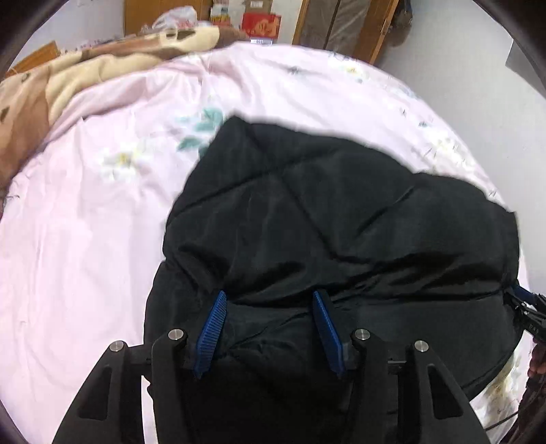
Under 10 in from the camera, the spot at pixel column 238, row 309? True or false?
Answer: true
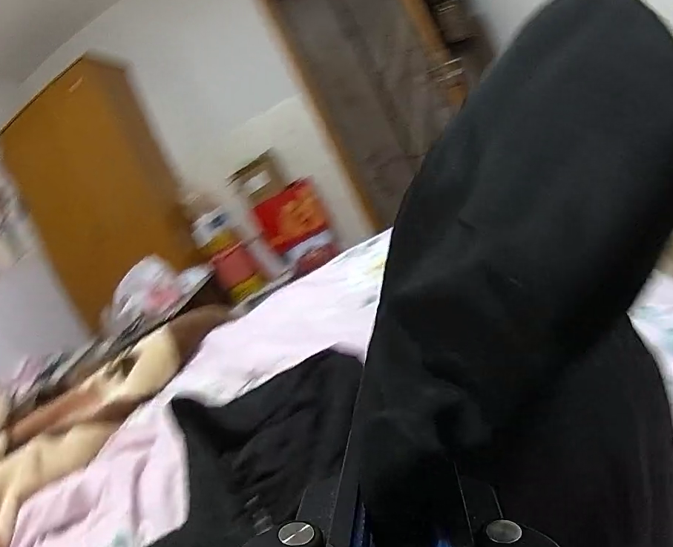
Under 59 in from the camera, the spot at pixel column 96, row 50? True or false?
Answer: false
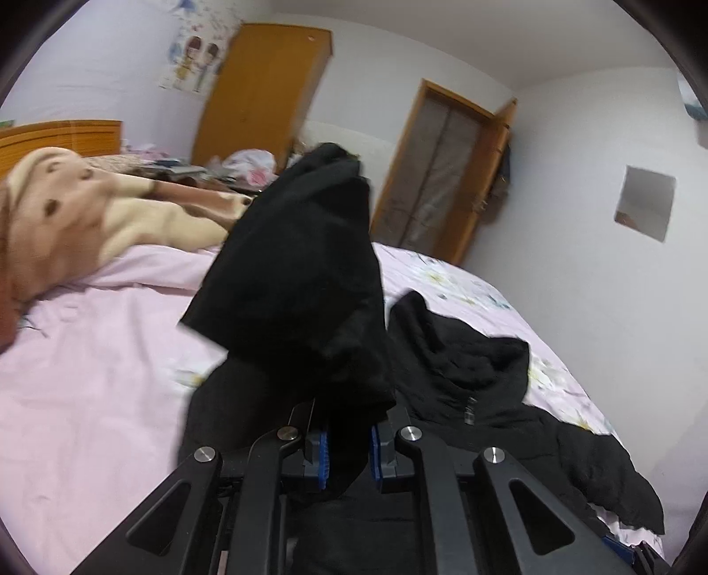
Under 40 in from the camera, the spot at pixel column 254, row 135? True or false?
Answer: false
